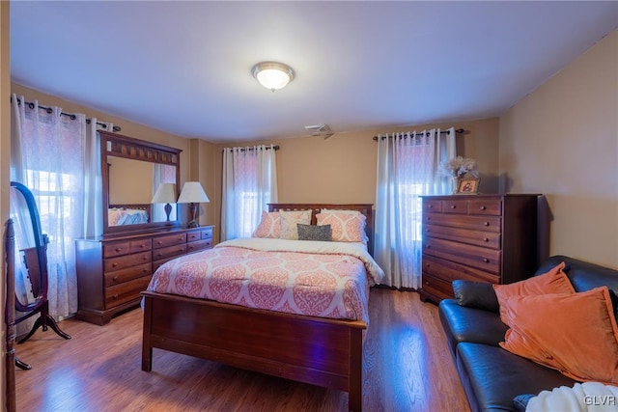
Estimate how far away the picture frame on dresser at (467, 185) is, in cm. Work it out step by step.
Edge pixels: (457, 187), (477, 187)
Actual span ~ 23.6 cm
Span in pixels = 477 - 457 = 20 px
Focal length ~ 250 px
Depth = focal length * actual span / span in pixels = 250 * 23.6 / 20 = 295.0 cm
